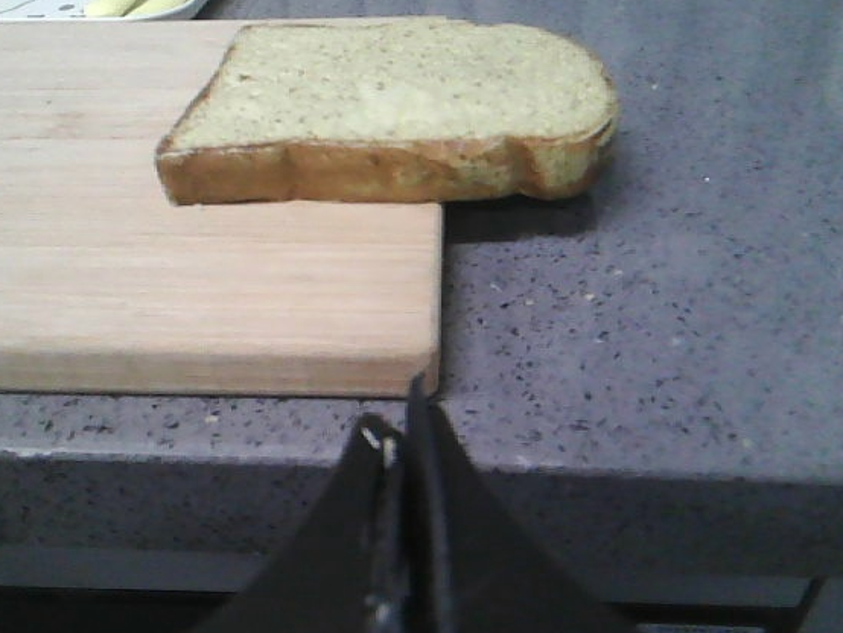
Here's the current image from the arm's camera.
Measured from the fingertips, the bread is 0.152 metres away.
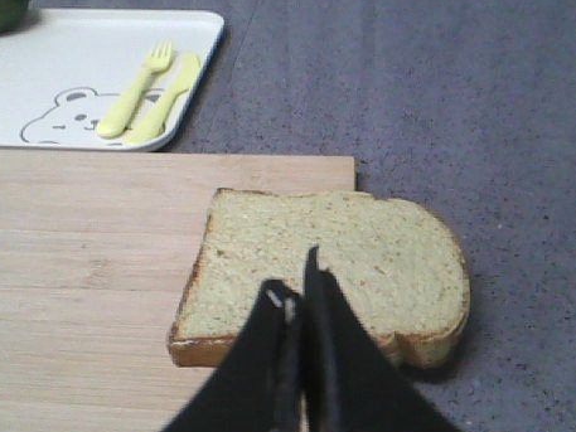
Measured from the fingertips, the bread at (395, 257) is 0.219 metres away.
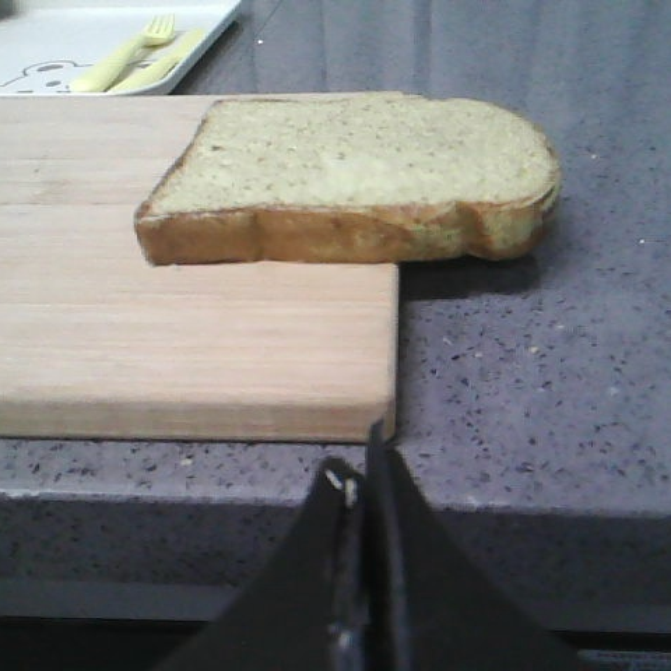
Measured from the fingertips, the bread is 0.152 metres away.
